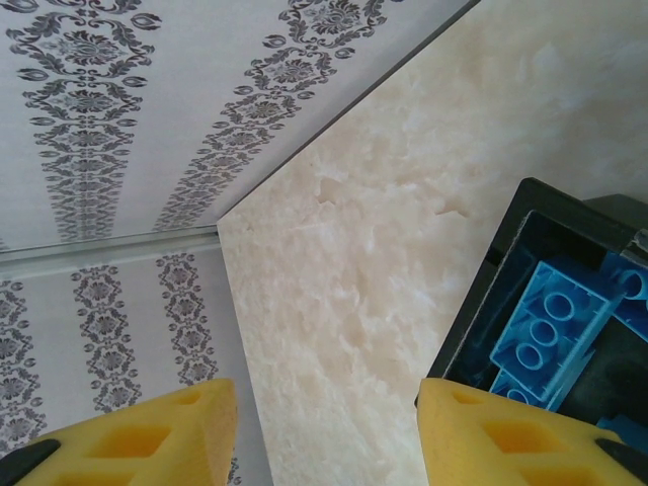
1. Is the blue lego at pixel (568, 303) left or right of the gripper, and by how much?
right 10.9 centimeters
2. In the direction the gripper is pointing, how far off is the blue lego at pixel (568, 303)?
7.9 centimeters
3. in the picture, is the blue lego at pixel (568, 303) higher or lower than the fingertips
higher
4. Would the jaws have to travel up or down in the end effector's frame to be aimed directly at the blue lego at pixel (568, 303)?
down
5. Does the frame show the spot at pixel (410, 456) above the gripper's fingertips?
no
